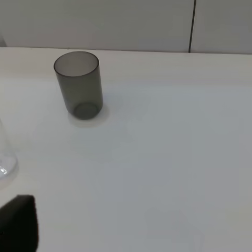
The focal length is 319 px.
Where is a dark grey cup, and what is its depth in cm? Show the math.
Pixel: (79, 84)
Edge pixels: (75, 51), (82, 119)
Size in the image = √((82 − 75)² + (119 − 51)²) = 68 px
Actual size ≈ 10.7 cm
Distance from the camera = focal length × actual size / size in the image = 319 × 10.7 / 68 = 50.2 cm
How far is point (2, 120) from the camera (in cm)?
51.8
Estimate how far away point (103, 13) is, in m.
0.605
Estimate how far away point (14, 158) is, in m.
0.448
